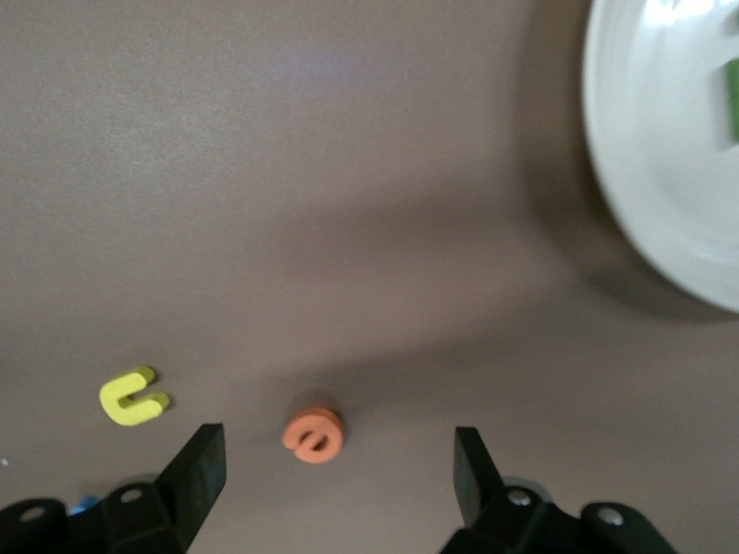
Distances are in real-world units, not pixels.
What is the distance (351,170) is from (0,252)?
15.5 cm

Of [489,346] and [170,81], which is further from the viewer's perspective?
[489,346]

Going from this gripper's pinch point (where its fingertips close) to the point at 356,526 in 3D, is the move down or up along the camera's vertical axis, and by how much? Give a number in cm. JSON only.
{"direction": "down", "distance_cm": 6.7}

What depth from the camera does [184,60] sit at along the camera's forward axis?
17.4 centimetres

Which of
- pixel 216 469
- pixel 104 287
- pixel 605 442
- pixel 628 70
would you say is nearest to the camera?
pixel 216 469

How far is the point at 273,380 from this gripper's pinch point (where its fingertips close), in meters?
0.06

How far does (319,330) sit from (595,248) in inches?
5.01

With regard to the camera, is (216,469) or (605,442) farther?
(605,442)

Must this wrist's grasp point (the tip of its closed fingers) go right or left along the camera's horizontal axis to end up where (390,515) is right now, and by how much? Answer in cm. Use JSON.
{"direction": "right", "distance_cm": 2.0}

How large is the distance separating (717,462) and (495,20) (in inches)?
9.27

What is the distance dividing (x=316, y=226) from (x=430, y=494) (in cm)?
14.5

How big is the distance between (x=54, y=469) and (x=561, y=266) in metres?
0.26

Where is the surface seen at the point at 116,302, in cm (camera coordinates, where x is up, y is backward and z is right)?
(-1.1, -19.6, -11.3)

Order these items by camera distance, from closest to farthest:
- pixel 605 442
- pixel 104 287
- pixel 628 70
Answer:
pixel 628 70
pixel 104 287
pixel 605 442

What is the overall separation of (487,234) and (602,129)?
5.8cm

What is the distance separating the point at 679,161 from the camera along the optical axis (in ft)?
0.59

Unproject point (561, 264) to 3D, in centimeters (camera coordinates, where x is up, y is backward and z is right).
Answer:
(0.6, -19.7, 8.3)

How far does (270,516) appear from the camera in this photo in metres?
0.22

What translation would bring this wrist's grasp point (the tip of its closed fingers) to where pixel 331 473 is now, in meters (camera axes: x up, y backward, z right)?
(-0.036, -0.056, -0.009)

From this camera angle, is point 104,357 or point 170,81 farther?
point 104,357

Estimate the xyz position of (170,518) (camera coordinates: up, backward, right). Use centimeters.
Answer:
(-6.1, -11.2, -5.1)

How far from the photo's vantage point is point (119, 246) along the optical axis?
191 millimetres

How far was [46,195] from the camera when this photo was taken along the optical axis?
185mm

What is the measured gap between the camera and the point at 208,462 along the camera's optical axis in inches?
5.40

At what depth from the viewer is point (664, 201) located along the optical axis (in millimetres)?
181

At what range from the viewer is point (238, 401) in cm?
20.9

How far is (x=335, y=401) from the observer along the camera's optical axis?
21.0 cm
